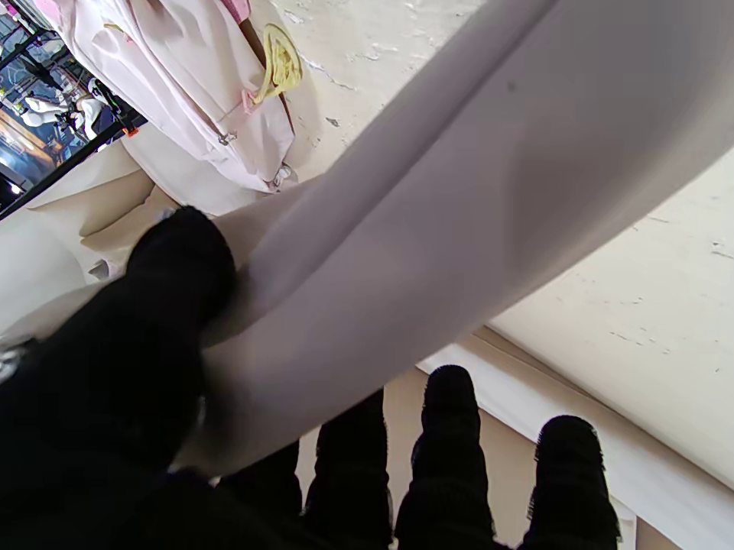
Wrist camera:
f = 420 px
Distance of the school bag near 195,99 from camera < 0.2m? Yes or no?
no
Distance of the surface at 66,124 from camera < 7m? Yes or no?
yes
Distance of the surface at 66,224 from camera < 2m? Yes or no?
yes
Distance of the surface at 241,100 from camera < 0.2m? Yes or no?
no
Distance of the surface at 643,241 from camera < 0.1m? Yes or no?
no
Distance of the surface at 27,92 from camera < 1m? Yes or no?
no
